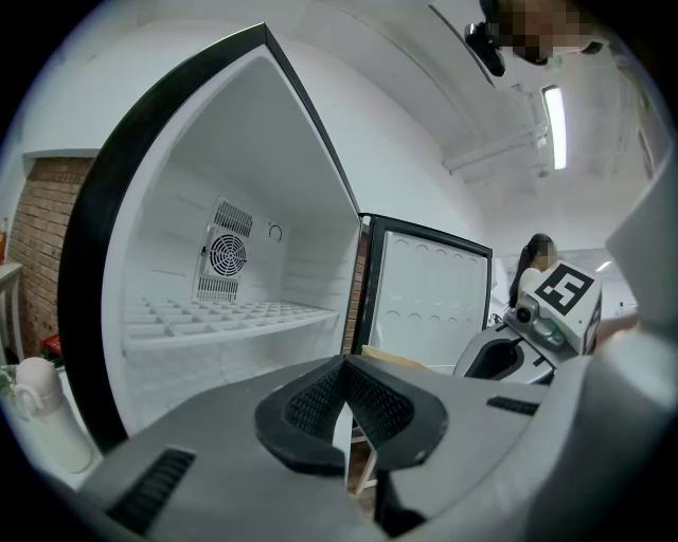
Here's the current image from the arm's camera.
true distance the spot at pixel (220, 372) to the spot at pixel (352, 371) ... 13.5 inches
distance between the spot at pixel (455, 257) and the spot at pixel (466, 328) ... 8.1 inches
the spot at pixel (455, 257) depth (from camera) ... 15.5 inches
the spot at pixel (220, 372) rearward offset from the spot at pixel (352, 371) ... 6.5 inches
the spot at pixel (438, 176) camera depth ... 58.0 inches
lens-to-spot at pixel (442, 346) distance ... 14.5 inches
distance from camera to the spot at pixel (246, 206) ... 11.9 inches
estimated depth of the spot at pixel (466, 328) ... 14.6 inches
